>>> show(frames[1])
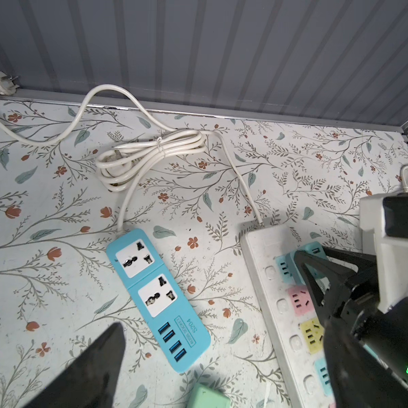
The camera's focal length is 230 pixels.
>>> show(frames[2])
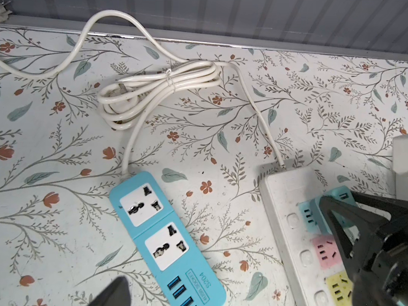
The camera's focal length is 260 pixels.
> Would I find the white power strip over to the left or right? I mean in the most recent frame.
right
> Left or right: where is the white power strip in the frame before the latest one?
right
